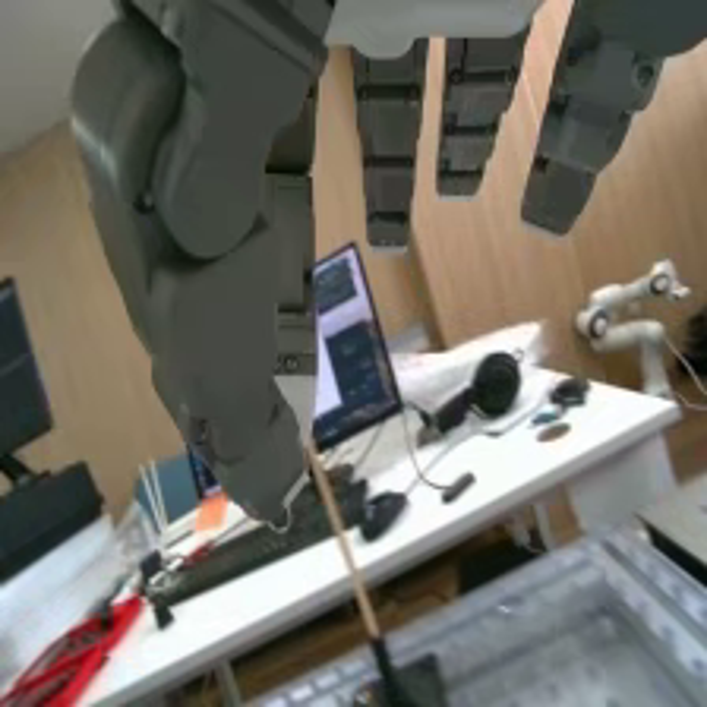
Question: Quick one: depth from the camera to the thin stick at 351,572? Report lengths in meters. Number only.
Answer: 0.30

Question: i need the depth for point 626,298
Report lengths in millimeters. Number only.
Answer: 2363

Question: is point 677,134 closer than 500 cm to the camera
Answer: Yes

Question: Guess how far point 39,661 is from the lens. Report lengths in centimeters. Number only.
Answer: 88

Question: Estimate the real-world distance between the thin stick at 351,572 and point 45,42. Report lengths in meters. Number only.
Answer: 2.73

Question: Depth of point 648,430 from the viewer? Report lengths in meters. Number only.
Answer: 0.65

